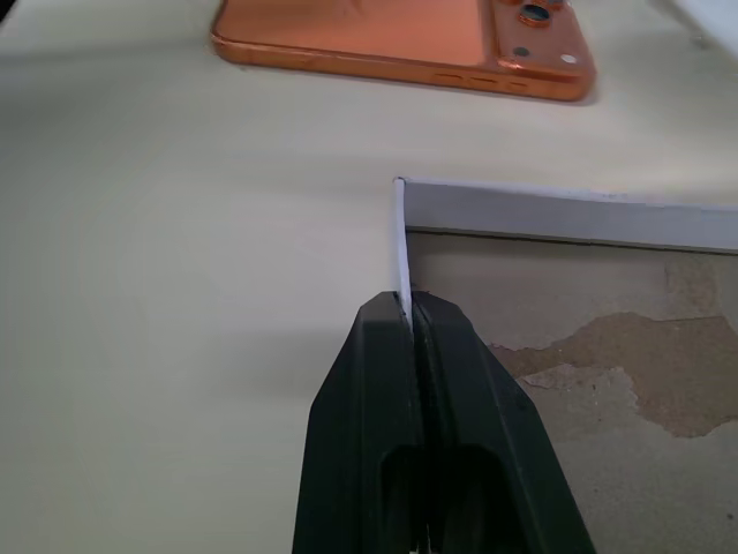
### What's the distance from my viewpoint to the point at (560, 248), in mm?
128 millimetres

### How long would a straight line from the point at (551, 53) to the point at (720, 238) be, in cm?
10.6 centimetres

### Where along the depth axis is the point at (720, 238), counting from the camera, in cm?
13.3 centimetres

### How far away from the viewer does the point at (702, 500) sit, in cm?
9.8 centimetres

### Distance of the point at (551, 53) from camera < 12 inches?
yep

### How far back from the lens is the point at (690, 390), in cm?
11.1 centimetres

